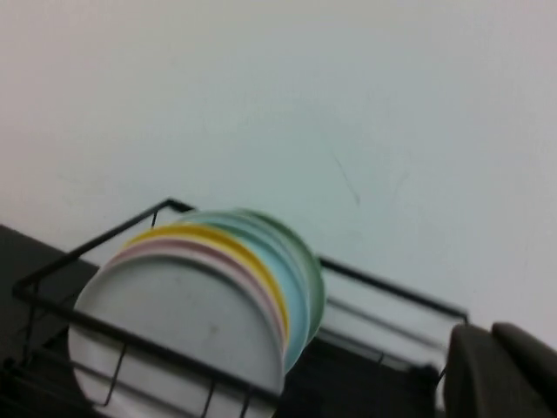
Determine whether the surface at x=253, y=256 or the surface at x=428, y=238 is closer to the camera.
[A] the surface at x=428, y=238
[B] the surface at x=253, y=256
Answer: B
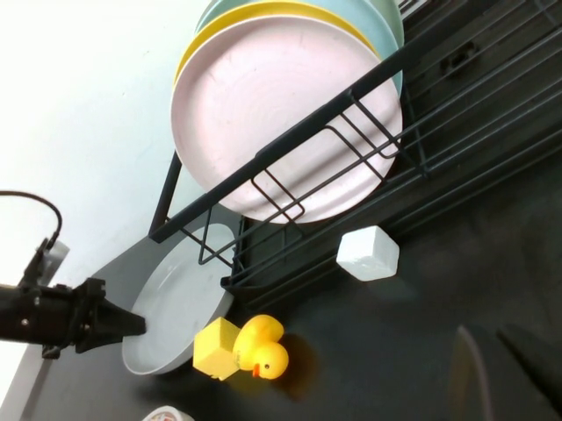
Determine whether the surface at x=265, y=248 or the surface at x=95, y=356 is closer to the camera.
[A] the surface at x=95, y=356
[B] the surface at x=265, y=248
Answer: B
